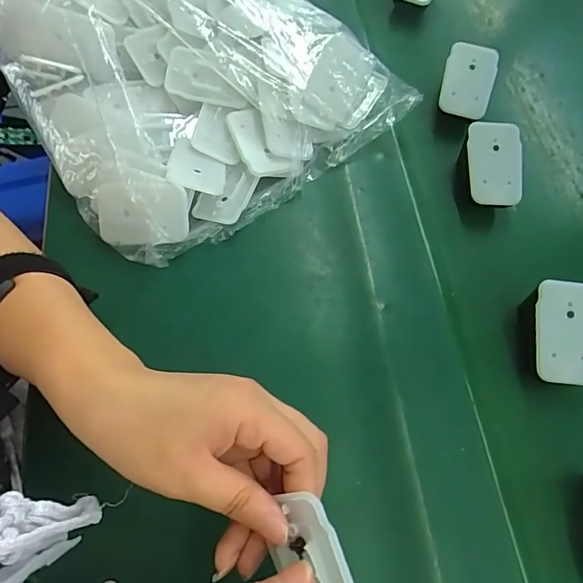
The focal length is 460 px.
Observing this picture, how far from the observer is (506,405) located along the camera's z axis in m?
0.31

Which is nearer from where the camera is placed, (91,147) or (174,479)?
(174,479)

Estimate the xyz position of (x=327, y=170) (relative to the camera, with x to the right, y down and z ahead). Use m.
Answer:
(0.030, -0.102, 0.382)

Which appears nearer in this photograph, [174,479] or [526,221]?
[174,479]

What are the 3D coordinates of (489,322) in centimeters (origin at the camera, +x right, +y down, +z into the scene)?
(14.6, 2.3, 33.7)

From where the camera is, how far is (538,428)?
0.30 meters

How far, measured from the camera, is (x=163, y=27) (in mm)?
370

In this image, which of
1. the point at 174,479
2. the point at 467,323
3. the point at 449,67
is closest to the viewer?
the point at 174,479

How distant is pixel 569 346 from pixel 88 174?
0.36m

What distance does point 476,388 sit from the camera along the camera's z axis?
31.4 centimetres

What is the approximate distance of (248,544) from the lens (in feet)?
0.73

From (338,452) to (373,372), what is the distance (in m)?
0.06

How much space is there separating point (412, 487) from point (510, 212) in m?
0.23

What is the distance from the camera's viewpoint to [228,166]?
14.48 inches

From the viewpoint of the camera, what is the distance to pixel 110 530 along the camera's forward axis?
274mm

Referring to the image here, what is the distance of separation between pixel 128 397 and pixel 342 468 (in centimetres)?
15.5

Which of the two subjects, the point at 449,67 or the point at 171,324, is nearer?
the point at 171,324

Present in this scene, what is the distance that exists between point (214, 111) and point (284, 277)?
0.505 feet

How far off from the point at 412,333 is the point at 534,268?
0.370 feet

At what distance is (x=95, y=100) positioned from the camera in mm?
369

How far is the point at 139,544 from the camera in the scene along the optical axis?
27.6 cm

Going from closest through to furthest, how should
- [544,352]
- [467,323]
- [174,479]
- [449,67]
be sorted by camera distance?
[174,479], [544,352], [467,323], [449,67]

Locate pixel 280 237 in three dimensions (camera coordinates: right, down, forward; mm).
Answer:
(-8, -42, 354)
